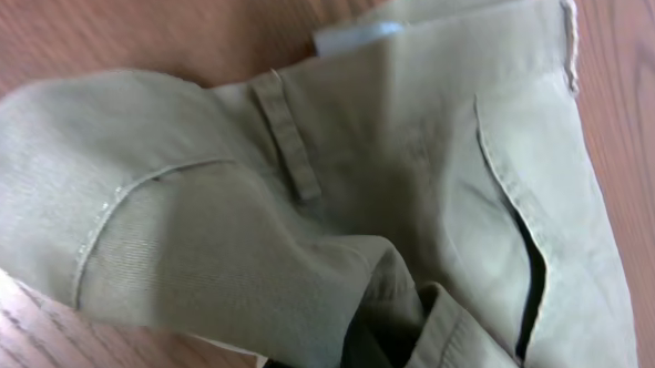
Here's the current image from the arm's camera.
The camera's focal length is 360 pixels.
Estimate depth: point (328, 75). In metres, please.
0.16
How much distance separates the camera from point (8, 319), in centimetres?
11
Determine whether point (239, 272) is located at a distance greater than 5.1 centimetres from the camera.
Yes.
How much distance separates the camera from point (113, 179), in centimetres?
8
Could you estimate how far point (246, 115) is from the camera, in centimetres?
14
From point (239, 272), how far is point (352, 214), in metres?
0.09
